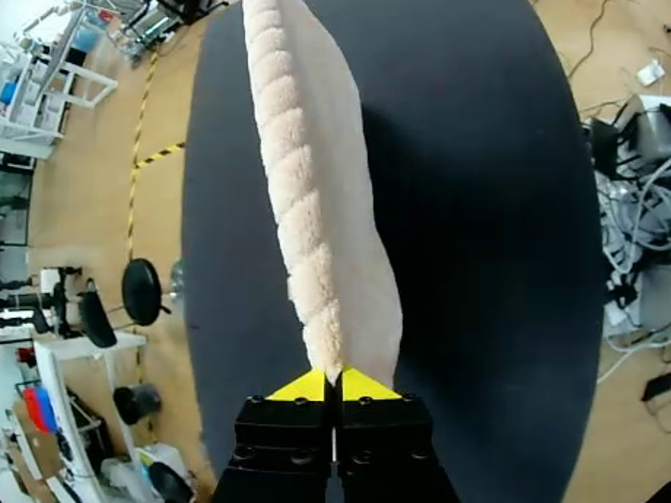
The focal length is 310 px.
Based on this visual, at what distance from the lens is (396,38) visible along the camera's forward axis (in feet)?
1.286

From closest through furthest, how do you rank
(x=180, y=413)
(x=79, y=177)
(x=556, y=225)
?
(x=556, y=225) → (x=180, y=413) → (x=79, y=177)

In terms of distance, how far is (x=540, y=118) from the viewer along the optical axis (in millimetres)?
323

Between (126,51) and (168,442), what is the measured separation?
2956 mm

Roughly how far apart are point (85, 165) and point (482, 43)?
9.594 feet

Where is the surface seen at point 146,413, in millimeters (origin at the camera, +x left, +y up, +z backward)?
(1112, -966, -1397)

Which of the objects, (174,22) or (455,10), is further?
(174,22)

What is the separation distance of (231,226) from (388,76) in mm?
339

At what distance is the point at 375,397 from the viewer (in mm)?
90

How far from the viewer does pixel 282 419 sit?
0.077 m

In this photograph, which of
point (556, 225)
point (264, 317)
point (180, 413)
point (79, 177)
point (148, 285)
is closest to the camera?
point (556, 225)

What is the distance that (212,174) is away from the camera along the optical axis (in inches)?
19.75

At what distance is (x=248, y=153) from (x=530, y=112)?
0.434m

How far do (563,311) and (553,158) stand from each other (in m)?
0.198

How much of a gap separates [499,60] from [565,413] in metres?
0.509

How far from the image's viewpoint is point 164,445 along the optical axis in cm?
145.7

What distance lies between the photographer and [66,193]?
6.875 ft

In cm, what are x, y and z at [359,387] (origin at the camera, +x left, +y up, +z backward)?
(-0.8, -4.6, -9.8)

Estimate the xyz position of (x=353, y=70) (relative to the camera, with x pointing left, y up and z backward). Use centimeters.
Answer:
(-2.9, 27.6, -41.4)

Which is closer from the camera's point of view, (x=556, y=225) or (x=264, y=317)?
(x=556, y=225)

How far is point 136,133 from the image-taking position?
66.28 inches

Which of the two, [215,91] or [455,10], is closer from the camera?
[455,10]

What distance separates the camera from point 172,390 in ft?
4.764
